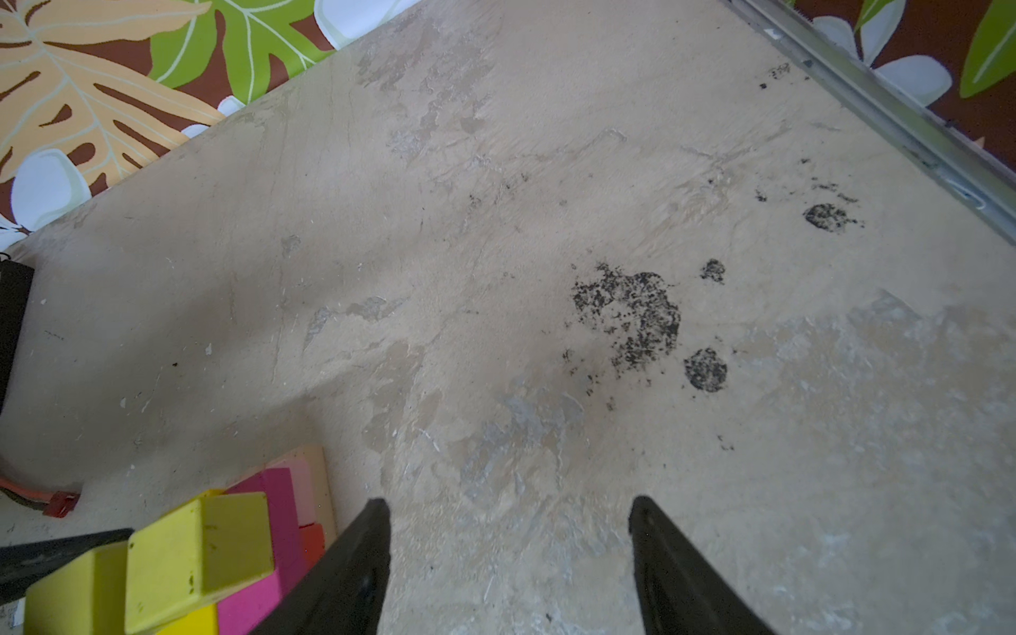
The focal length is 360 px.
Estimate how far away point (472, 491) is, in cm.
17.4
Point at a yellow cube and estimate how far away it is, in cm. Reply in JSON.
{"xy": [199, 554], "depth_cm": 11.8}
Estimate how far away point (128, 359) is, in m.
0.26
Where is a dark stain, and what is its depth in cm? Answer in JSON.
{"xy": [704, 366], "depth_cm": 16.8}
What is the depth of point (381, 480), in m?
0.19
